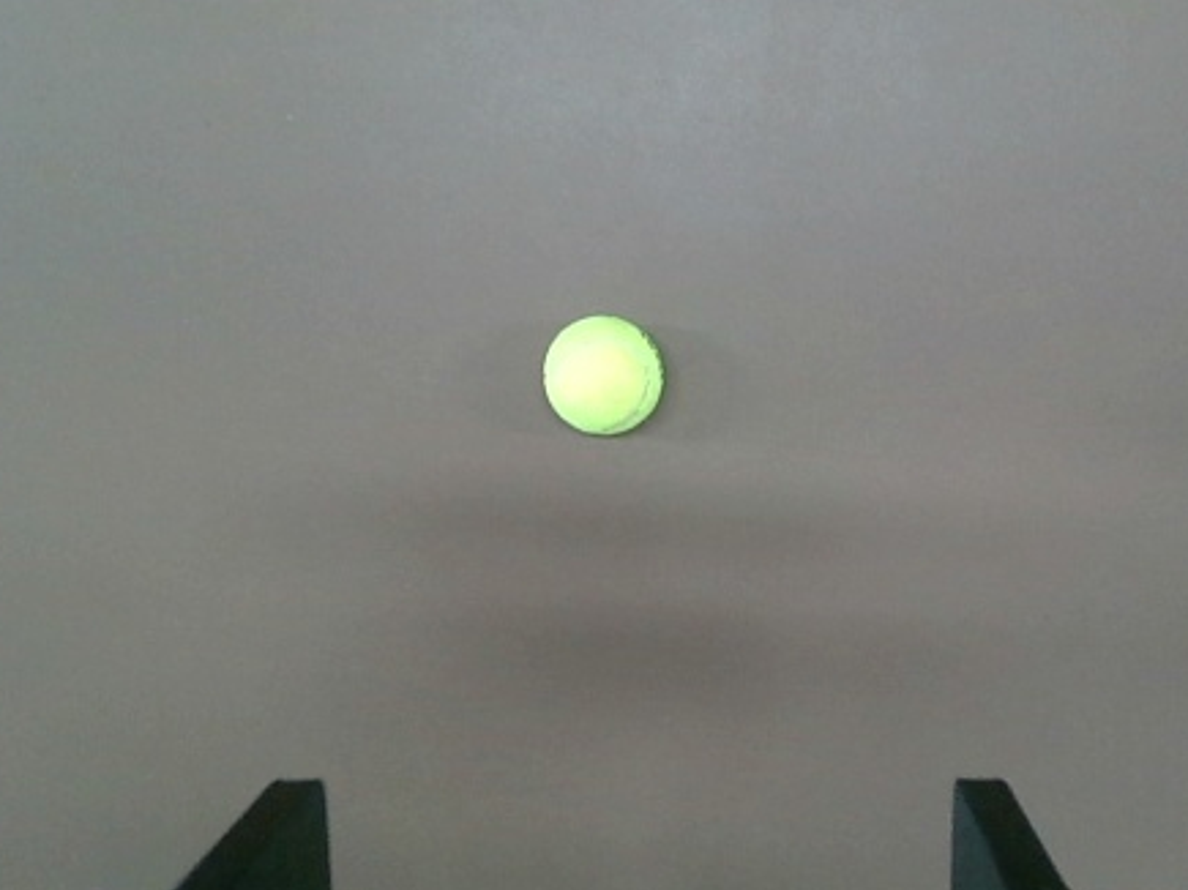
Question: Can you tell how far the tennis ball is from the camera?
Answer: ~567 millimeters

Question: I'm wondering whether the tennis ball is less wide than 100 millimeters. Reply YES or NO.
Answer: YES

